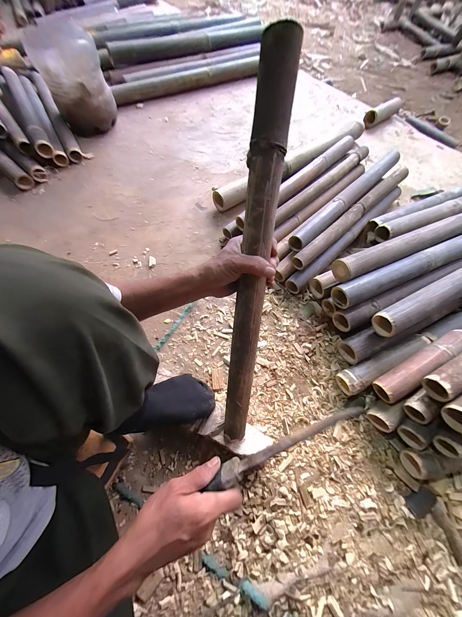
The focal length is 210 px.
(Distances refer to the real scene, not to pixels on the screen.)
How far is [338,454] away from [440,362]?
12.48 inches

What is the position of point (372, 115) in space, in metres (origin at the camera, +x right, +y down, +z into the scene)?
(0.689, -0.936, 1.041)

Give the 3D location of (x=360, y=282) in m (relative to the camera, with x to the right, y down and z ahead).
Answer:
(0.331, -0.066, 0.546)

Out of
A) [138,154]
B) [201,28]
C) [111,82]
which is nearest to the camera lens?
[138,154]

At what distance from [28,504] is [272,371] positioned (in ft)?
1.632

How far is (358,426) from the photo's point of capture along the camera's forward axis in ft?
1.776

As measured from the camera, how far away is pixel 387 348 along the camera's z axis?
0.576 meters

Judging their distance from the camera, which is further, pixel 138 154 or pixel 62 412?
pixel 138 154

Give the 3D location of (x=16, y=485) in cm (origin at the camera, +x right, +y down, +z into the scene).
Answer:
(-23.1, 19.1, 23.1)

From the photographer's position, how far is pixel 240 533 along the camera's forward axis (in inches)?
17.91

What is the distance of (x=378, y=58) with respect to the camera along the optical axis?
175.3 cm

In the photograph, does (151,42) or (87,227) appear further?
(151,42)

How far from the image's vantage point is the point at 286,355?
0.614 metres

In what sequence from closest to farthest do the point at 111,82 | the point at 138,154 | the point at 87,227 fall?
the point at 87,227 → the point at 138,154 → the point at 111,82

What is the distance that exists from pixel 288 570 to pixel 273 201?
2.270 ft

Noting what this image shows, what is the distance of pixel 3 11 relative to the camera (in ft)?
4.129

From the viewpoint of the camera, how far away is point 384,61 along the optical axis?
1.746 m

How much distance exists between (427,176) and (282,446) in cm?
128.7

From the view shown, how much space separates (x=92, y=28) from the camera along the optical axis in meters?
1.273

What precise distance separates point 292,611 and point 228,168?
51.85 inches

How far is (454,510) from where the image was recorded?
1.538 feet

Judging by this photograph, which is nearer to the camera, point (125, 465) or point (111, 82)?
point (125, 465)

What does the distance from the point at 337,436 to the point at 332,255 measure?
1.736 ft
